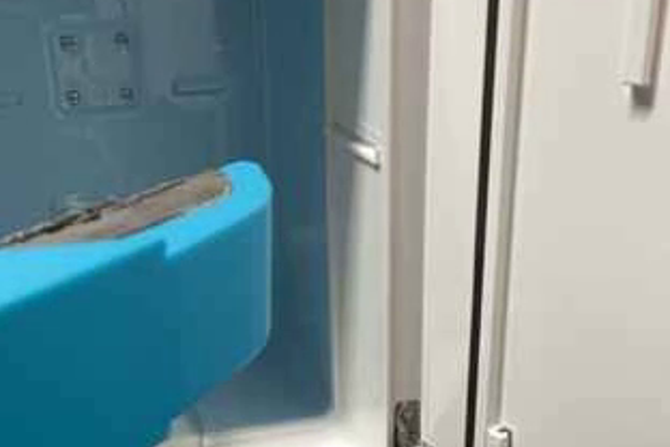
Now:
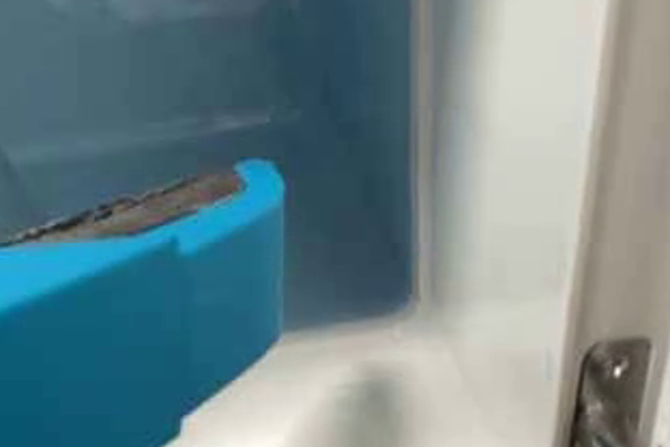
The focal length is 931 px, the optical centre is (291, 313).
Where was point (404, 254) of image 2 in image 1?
[328, 383]
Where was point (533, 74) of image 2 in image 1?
[369, 303]
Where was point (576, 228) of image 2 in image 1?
[386, 356]
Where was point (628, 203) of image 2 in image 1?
[401, 346]
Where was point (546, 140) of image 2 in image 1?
[375, 326]
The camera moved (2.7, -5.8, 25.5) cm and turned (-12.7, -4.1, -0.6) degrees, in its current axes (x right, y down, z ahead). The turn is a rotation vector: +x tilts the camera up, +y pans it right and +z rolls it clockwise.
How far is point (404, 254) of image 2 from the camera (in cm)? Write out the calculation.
Same point in image 1: (328, 383)
Lens distortion: small
With the camera's turn undone = (328, 383) rotated by (12.7, 4.1, 0.6) degrees = (396, 176)
Shift in y = 176 - 254 = -78 px
Pixels from centre = 176 - 313 = -137 px
Depth = (focal length * move down - pixels from centre * move ahead) / shift = (931 * (-5.8) - (-137) * 25.5) / (-78) = (-5399.8 - (-3493.5)) / (-78) = -1906.3 / (-78) = 24.4 cm
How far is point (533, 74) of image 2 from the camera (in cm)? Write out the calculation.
Same point in image 1: (369, 303)
Lens distortion: small
With the camera's turn undone = (369, 303) rotated by (12.7, 4.1, 0.6) degrees = (441, 93)
Shift in x = 441 - 533 = -92 px
Pixels from centre = 441 - 291 = 150 px
Depth = (focal length * move right - pixels from centre * move ahead) / shift = (931 * 2.7 - 150 * 25.5) / (-92) = (2513.7 - 3825) / (-92) = -1311.3 / (-92) = 14.3 cm
